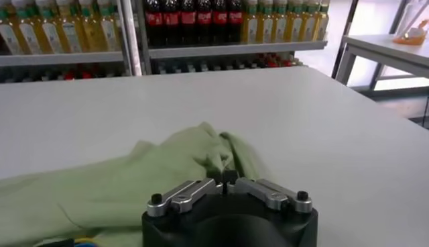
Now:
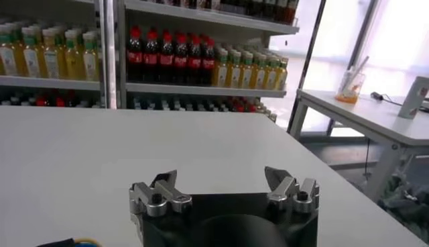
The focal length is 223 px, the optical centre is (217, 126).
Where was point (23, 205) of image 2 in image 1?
[51, 193]
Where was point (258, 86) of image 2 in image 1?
[294, 38]
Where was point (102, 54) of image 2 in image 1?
[121, 19]
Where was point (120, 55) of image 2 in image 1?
[139, 18]
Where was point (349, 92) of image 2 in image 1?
[414, 31]
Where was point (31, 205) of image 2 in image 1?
[60, 192]
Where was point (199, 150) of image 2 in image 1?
[243, 114]
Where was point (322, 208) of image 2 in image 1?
[422, 180]
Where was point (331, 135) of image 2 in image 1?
[375, 89]
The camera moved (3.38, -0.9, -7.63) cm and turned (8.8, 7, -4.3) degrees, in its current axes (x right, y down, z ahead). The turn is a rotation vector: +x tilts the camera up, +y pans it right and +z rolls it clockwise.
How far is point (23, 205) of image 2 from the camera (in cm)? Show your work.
Same point in image 1: (51, 193)
Lens distortion: small
Without the rotation = (51, 193) rotated by (-8.8, -7, 4.3) degrees = (-15, 226)
Shift in x = -15 - 23 = -38 px
Pixels from centre = -15 - 217 = -232 px
Depth = (focal length * move right - pixels from centre * move ahead) / shift = (223 * 3.38 - (-232) * (-7.63)) / (-38) = (753.74 - 1770.16) / (-38) = -1016.42 / (-38) = 26.7 cm
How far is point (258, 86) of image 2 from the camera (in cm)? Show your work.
Same point in image 1: (294, 38)
Lens distortion: small
Without the rotation = (294, 38) rotated by (-8.8, -7, 4.3) degrees = (267, 82)
Shift in x = 267 - 258 = 9 px, too small to triangulate
Estimated depth ≈ 126.5 cm
